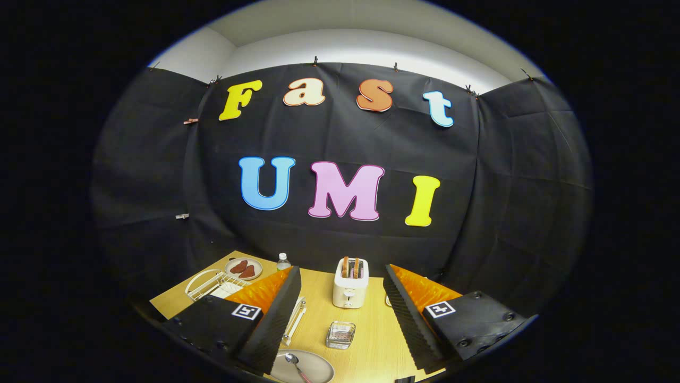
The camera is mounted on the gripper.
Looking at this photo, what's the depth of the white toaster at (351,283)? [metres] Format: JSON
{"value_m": 0.557}
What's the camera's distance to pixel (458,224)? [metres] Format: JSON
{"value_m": 0.899}
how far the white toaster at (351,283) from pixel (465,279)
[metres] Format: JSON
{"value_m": 0.822}
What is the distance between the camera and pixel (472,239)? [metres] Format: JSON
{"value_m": 0.836}
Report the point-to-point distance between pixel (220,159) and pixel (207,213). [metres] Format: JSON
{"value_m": 0.426}
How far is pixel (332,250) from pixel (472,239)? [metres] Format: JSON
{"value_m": 0.859}
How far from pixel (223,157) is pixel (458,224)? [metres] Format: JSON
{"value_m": 1.531}
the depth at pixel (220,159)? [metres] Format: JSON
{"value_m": 0.869}
